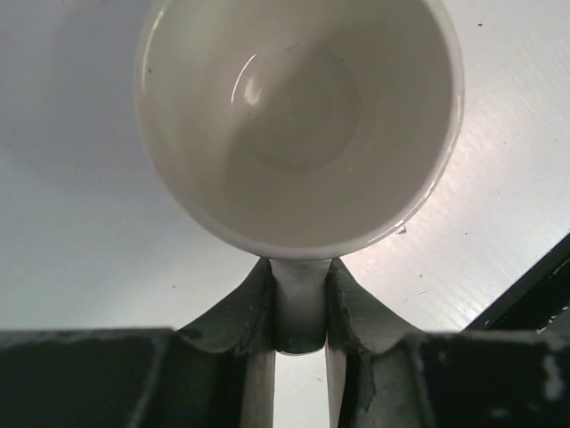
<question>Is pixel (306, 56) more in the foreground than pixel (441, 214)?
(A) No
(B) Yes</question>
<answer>(B)</answer>
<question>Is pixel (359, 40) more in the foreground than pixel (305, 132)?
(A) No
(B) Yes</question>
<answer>(B)</answer>
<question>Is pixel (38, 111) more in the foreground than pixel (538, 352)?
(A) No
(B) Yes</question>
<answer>(A)</answer>
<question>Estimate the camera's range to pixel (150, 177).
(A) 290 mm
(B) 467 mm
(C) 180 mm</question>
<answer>(C)</answer>
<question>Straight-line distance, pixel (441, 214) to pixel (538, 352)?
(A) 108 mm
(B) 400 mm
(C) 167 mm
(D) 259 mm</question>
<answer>(C)</answer>
